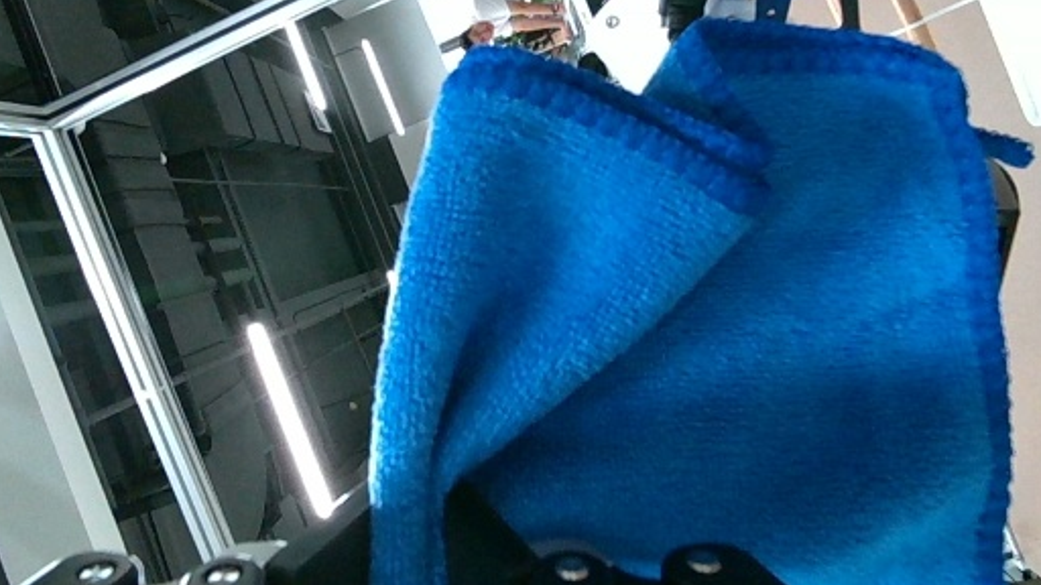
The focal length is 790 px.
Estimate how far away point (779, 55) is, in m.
0.16
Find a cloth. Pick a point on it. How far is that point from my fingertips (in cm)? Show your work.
Where the fingertips would meet: pixel (418, 504), depth ≈ 16.4 cm
Cloth: pixel (694, 315), depth ≈ 15.9 cm
Ahead = object depth - fingertip depth = 15.9 - 16.4 = -0.5 cm
Right of the fingertips ≈ 5.6 cm
Down from the fingertips ≈ -4.0 cm
Straight-line distance = √(ahead² + right² + down²) = √((-0.5)² + 5.6² + (-4.0)²) = 6.9 cm
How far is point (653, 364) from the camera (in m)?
0.16
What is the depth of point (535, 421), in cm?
16.1
